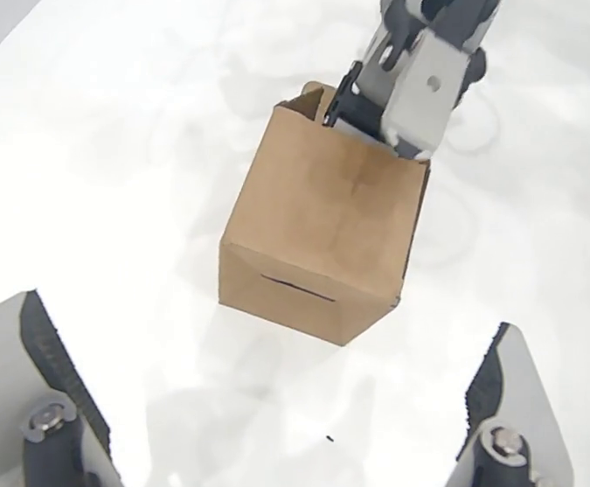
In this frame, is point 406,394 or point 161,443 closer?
point 161,443

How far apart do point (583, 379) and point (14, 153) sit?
39.9 centimetres

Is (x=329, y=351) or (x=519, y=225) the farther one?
(x=519, y=225)

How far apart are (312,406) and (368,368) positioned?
42mm

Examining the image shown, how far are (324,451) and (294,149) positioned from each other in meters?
0.159

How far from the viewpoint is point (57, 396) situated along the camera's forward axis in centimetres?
7.9

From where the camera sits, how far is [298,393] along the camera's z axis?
22.9 centimetres

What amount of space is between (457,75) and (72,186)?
0.219 metres

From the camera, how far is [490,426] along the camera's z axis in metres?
0.083

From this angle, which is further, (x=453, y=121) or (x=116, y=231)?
(x=453, y=121)

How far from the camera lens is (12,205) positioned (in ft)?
0.804

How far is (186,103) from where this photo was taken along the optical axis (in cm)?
30.2

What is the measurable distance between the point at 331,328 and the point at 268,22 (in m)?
0.256

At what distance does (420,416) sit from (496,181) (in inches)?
7.61

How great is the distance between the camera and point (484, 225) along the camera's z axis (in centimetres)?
31.1

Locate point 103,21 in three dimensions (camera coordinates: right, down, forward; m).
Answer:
(-0.140, -0.162, 0.319)

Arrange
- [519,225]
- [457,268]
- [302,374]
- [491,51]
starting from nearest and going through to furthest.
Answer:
[302,374]
[457,268]
[519,225]
[491,51]

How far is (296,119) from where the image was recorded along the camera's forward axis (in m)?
0.215

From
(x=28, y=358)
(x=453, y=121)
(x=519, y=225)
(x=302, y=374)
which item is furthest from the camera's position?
(x=453, y=121)

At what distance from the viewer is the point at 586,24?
447 mm

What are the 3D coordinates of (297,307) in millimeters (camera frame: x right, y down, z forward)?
(1, 33, 218)

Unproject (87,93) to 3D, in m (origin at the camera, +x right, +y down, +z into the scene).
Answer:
(-0.139, -0.101, 0.290)

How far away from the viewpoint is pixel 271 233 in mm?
185
